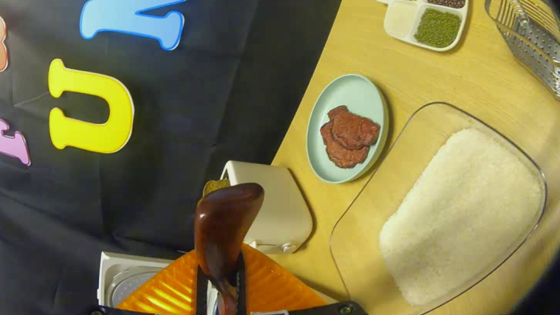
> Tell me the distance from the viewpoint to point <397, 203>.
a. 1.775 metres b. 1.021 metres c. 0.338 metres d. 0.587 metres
c
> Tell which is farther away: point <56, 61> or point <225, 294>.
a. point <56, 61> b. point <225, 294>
a
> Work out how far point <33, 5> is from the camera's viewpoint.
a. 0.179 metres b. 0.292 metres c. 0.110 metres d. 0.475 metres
b
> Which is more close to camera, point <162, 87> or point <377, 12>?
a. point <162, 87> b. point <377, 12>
b
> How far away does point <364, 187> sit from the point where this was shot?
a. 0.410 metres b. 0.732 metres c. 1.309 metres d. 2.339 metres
a
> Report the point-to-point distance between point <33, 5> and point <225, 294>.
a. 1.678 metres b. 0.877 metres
b
